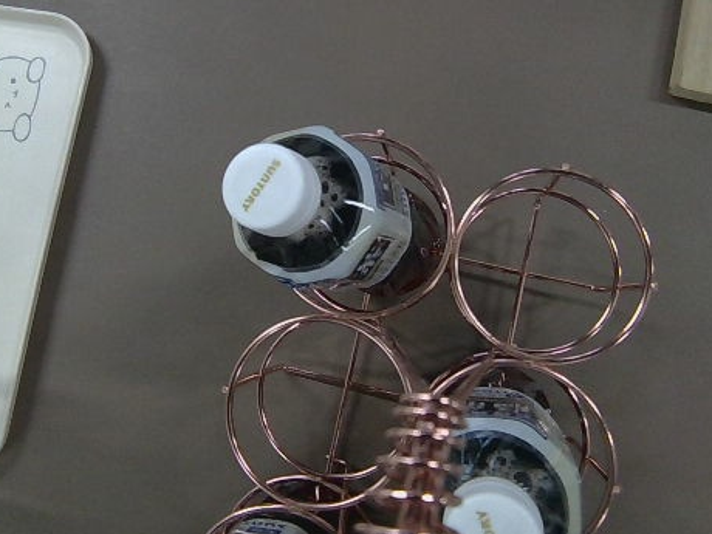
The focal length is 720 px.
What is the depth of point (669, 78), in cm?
46.1
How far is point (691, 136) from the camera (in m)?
0.45
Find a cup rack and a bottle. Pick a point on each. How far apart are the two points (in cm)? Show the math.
Cup rack: at (395, 485), depth ≈ 29.1 cm
Bottle: at (322, 217), depth ≈ 30.1 cm
Offset in the image plane ≈ 11.2 cm
Depth offset = 30.1 - 29.1 = 1.0 cm
Distance = √(offset in the image plane² + depth offset²) = √(11.2² + 1.0²) = 11.2 cm
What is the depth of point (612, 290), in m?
0.44
